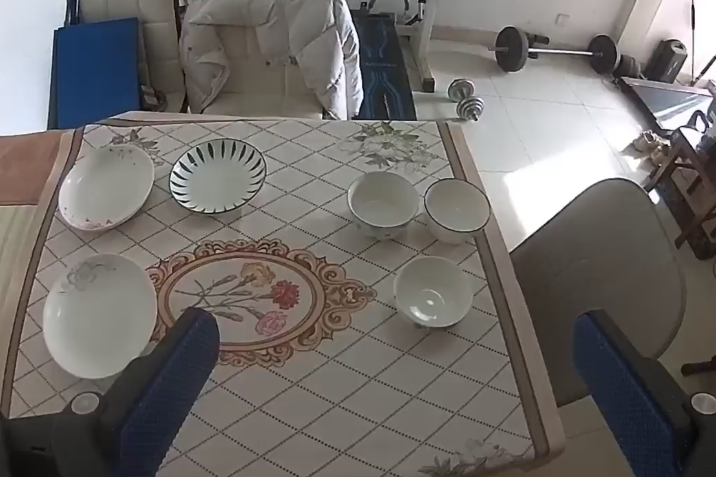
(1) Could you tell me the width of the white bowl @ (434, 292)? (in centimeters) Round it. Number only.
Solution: 12
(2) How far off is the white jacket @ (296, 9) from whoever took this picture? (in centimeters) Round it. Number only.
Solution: 119
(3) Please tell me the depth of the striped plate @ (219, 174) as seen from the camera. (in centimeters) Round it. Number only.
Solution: 74
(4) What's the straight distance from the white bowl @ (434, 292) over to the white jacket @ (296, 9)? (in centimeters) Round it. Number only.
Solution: 96
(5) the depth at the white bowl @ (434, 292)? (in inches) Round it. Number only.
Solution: 26
